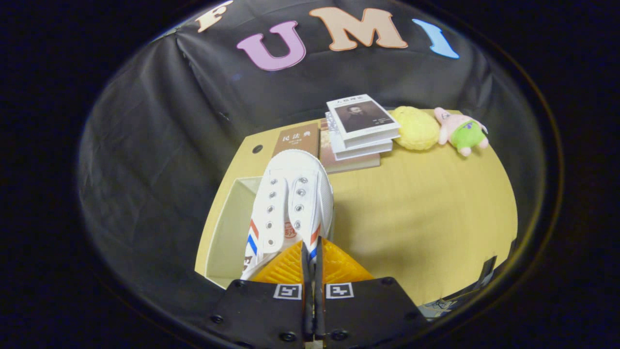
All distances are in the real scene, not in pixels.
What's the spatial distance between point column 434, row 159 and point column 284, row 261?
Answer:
514 mm
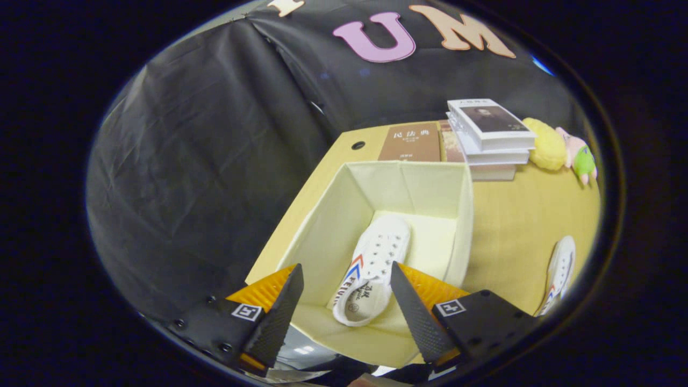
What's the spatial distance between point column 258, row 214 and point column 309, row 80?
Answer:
810 mm
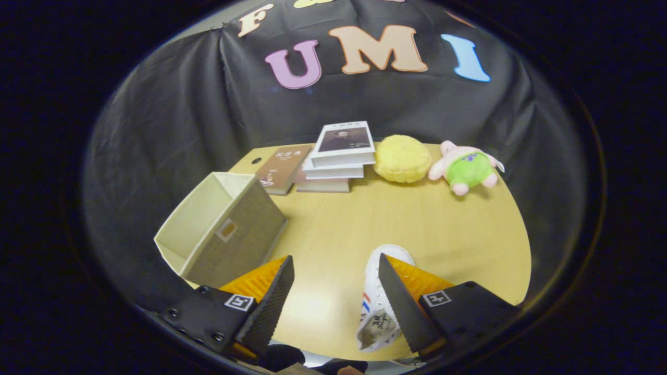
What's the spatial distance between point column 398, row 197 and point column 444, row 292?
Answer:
381 mm
